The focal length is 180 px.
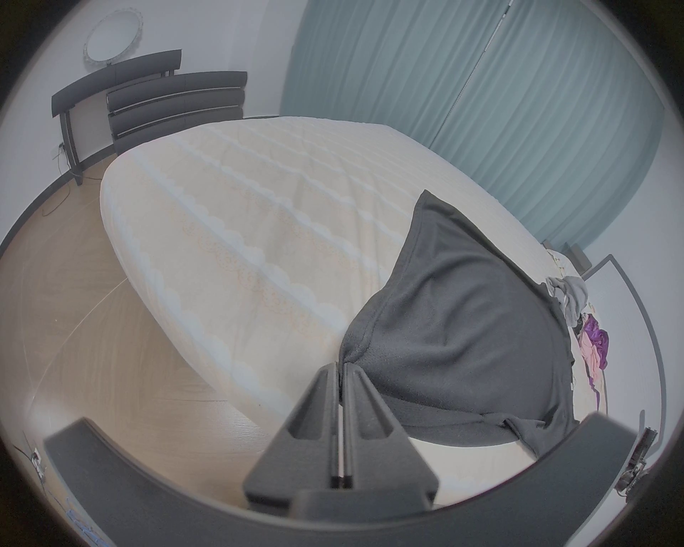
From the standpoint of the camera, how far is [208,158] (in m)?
0.215

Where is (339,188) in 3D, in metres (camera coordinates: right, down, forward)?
(-0.003, -0.127, 0.262)

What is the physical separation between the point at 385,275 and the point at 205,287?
16.8 centimetres

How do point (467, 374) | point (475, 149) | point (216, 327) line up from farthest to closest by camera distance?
1. point (475, 149)
2. point (467, 374)
3. point (216, 327)

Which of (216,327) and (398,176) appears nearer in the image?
(216,327)

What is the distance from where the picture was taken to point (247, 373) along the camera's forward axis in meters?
0.108

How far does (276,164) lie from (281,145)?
0.093 metres

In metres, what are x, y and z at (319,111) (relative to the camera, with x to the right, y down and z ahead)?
(-0.219, -1.602, 1.462)

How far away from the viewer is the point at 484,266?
281 millimetres

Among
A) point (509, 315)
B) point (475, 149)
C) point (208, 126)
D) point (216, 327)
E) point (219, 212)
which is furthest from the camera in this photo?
point (475, 149)

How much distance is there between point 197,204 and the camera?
16.3cm

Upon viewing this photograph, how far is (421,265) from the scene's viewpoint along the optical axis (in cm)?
20.7

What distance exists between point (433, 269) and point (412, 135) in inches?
63.01

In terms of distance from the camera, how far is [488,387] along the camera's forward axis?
0.435 feet

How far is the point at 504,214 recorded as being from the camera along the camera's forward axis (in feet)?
2.411

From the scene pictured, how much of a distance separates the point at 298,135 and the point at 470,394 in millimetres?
543

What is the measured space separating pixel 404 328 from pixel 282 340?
0.096m

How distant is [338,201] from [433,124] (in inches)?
60.80

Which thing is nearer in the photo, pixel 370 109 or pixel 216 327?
pixel 216 327

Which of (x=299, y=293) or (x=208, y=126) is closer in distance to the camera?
(x=299, y=293)

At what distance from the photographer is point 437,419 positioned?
0.113 m

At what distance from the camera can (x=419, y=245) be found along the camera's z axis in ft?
0.767

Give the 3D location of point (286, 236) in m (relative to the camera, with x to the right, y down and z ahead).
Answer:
(-0.055, -0.037, 0.179)
